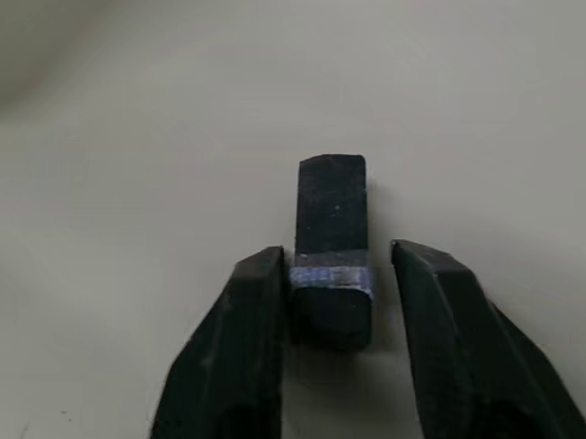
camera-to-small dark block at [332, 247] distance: 9 cm
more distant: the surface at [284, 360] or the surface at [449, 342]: the surface at [284, 360]
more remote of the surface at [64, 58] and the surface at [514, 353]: the surface at [64, 58]
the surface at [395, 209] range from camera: 11 cm
